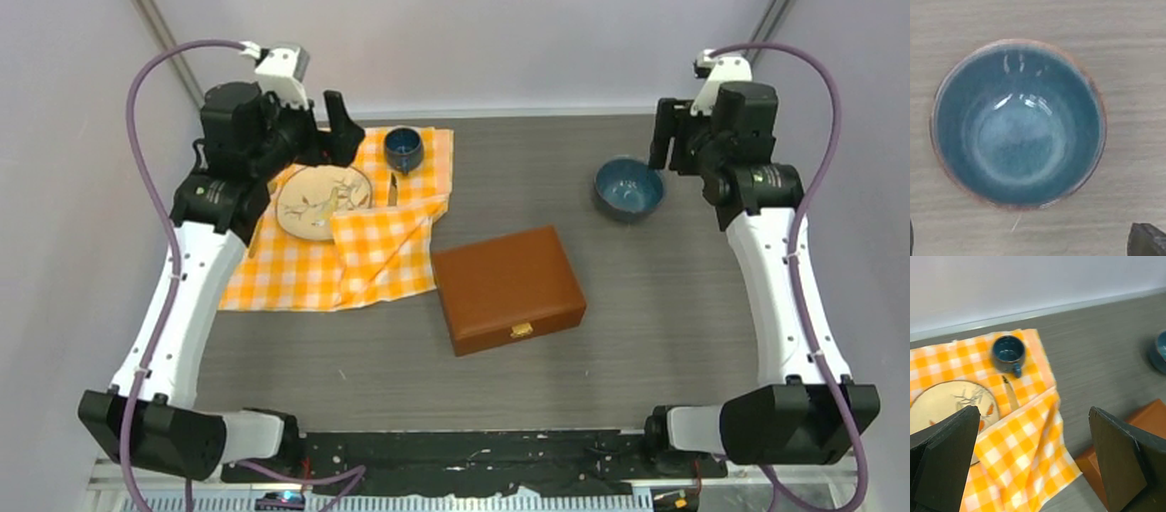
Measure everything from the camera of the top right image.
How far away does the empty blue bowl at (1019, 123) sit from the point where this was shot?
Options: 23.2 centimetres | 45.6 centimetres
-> 45.6 centimetres
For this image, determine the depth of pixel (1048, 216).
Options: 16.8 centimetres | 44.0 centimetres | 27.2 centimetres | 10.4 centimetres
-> 44.0 centimetres
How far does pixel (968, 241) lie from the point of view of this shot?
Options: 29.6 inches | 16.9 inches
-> 16.9 inches
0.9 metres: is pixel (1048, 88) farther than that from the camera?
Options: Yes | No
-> No
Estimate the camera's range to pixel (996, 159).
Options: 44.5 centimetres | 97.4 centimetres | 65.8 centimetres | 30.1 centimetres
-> 44.5 centimetres
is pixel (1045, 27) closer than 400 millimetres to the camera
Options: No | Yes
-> No
